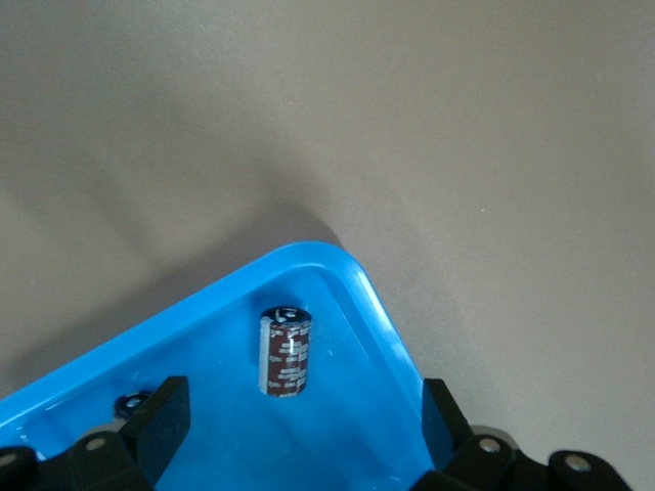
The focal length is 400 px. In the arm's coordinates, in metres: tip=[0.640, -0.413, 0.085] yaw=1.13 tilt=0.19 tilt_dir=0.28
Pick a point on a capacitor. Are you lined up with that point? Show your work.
Capacitor: pixel (285, 351)
Spot straight below the gripper: (298, 337)
Error right in the picture: about -0.009 m
Error up in the picture: about -0.007 m
Picture right, in the arm's axes = (cos(yaw), sin(yaw)) = (cos(1.13), sin(1.13)) = (0.427, 0.904)
Picture up, in the arm's axes = (-sin(yaw), cos(yaw)) = (-0.904, 0.427)
Move = error right * picture right + error up * picture up = -0.009 * (0.427, 0.904) + (-0.007) * (-0.904, 0.427) = (0.002, -0.011) m
New position = tip + move = (0.640, -0.413) + (0.002, -0.011) = (0.642, -0.424) m
Distance to move = sqrt(0.002^2 + (-0.011)^2) = 0.011 m
Lined up (within 0.02 m)? 0.011 < 0.02, so yes
